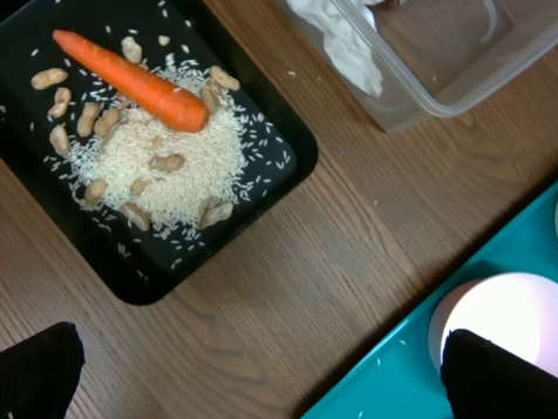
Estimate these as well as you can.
(1) If you covered the right half of this photo with your hand, would most of the carrot still be visible? Return JSON.
Solution: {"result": "yes"}
(2) If you had to point to where the carrot isn't, would you point right or left of centre? Return JSON.
Solution: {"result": "right"}
